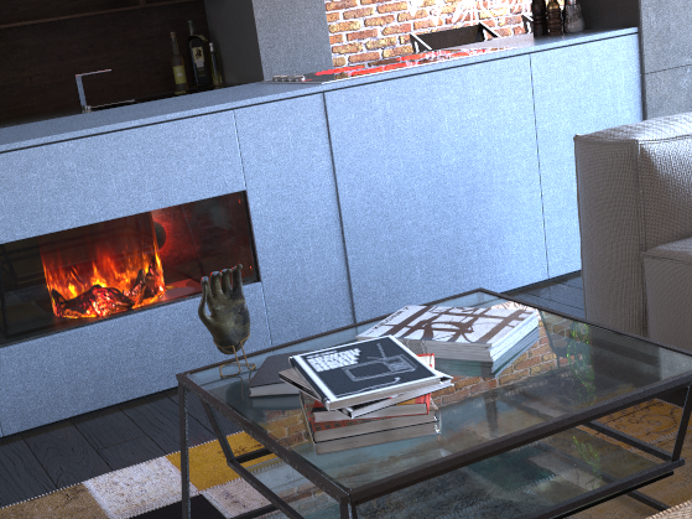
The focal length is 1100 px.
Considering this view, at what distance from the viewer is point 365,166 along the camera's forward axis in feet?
11.8

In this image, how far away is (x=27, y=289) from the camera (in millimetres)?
3170

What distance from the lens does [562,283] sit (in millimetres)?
3989

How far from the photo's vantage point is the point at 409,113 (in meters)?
3.64

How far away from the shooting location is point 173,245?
335 cm

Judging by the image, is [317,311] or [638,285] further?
[317,311]

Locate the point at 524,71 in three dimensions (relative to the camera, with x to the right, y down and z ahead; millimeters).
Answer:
(611, -643, 3827)

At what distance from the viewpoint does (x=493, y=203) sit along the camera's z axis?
152 inches

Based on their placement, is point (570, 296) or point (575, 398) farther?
point (570, 296)

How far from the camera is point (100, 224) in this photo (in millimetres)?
3243

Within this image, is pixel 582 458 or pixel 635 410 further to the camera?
pixel 635 410

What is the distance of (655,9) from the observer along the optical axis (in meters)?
4.03

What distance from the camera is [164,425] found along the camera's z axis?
10.3 ft

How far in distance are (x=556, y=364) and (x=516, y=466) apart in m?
0.23

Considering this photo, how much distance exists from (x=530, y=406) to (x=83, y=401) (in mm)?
1813

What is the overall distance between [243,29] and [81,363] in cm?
312

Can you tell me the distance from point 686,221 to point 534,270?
3.62ft

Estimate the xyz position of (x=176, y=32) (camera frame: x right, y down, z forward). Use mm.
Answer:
(-967, -1286, 6326)

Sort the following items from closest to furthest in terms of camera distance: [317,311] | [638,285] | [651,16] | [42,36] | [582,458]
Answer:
1. [582,458]
2. [638,285]
3. [317,311]
4. [651,16]
5. [42,36]

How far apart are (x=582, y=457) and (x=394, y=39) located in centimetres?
517

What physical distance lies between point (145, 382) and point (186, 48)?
330 cm

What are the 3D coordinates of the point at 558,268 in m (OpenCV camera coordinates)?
(0.78, 0.03, 4.03)

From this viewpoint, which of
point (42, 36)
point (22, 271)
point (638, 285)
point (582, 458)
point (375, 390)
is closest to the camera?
point (375, 390)
